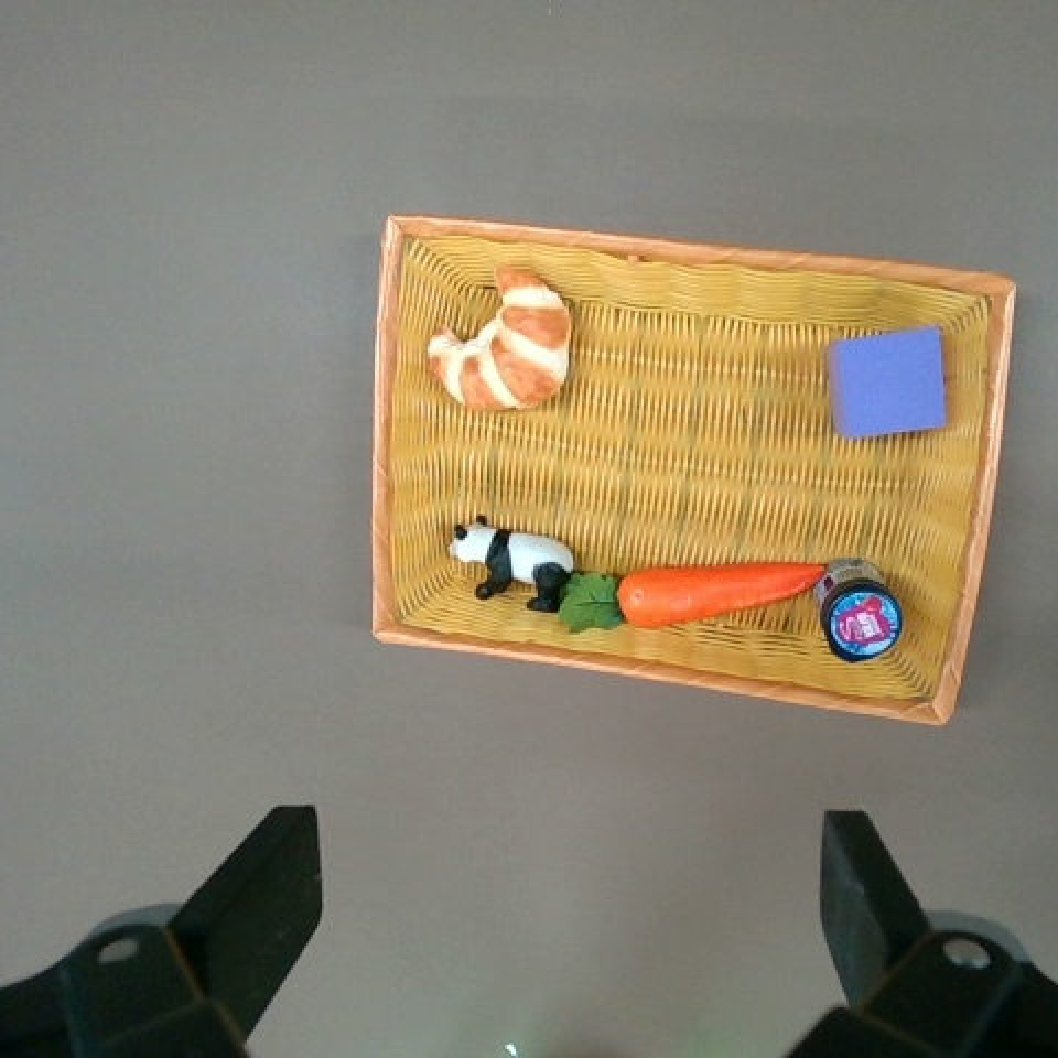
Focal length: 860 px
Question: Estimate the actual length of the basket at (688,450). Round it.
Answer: Roughly 40 centimetres

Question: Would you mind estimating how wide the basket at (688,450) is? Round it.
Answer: Roughly 28 centimetres

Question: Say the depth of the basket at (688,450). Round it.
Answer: Roughly 60 centimetres

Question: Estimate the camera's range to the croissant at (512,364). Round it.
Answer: Roughly 56 centimetres

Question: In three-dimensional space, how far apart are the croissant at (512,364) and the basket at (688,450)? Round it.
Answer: Roughly 14 centimetres

